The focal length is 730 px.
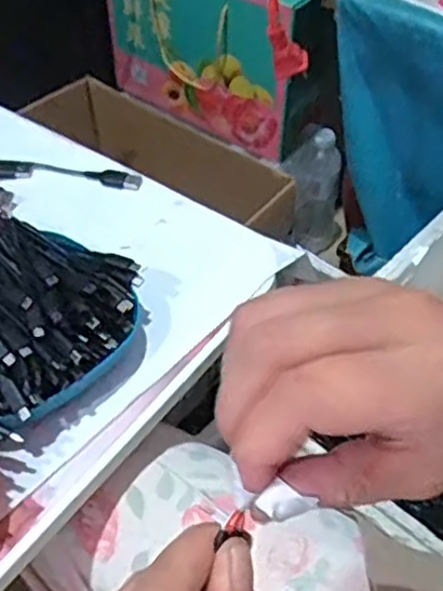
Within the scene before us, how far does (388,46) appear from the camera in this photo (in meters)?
0.782

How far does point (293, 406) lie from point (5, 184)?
0.446 metres

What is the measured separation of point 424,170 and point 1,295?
0.608m

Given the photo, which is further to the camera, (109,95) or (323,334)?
(109,95)

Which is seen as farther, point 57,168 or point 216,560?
point 57,168

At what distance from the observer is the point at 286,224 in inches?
33.90

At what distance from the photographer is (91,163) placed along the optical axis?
2.034 ft

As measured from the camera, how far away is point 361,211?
3.117 feet

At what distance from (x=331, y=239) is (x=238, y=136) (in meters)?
0.256

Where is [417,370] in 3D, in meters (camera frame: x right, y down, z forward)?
(0.057, 0.022, 0.210)

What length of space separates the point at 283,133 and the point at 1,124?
485 mm

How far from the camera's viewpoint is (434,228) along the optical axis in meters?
0.852

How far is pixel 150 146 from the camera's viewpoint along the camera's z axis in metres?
0.976

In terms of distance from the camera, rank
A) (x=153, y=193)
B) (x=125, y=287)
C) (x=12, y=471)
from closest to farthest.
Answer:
(x=12, y=471) < (x=125, y=287) < (x=153, y=193)

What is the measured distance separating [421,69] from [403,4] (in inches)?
2.66

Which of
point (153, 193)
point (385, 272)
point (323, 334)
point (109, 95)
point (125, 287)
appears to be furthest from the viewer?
point (109, 95)

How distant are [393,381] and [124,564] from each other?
0.302 meters

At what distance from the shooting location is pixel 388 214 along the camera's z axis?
36.92 inches

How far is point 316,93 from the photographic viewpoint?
103.0 cm

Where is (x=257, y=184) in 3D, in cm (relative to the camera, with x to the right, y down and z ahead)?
(4.3, -13.2, 87.1)

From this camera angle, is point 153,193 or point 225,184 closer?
point 153,193

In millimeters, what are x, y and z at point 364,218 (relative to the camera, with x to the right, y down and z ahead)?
(186, -100, 950)

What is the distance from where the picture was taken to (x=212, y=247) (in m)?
0.546
